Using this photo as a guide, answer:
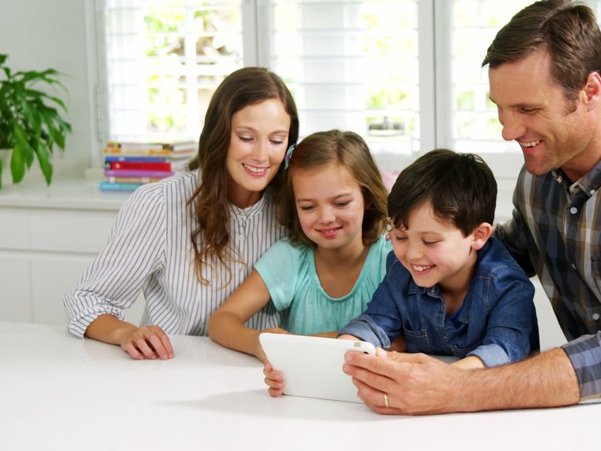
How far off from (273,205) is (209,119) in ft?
0.74

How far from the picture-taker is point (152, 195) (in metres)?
1.93

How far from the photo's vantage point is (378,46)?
3105 millimetres

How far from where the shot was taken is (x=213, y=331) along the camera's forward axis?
5.70 feet

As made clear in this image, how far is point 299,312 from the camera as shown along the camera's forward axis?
6.18 feet

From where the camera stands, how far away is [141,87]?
11.6 feet

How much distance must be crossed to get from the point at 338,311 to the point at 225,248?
271 millimetres

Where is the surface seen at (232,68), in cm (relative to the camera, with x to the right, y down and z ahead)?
(-24, -57, 336)

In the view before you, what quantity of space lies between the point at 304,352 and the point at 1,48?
109 inches

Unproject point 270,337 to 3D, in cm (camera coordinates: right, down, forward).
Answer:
(-4, 17, 139)

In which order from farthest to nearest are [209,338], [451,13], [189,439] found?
[451,13]
[209,338]
[189,439]

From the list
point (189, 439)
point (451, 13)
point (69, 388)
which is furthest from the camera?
point (451, 13)

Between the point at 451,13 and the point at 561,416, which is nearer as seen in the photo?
the point at 561,416

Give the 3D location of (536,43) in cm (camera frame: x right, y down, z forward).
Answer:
(38, -30, 149)

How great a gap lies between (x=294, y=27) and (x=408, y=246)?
5.94ft

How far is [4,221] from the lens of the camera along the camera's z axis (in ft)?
10.5

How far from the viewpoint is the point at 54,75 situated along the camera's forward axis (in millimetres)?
3639

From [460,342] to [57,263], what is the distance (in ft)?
6.38

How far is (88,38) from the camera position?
3561mm

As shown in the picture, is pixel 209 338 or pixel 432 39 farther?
pixel 432 39

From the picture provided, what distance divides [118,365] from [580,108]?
90 centimetres

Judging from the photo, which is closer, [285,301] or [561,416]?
[561,416]

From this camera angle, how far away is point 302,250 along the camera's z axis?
1911 mm
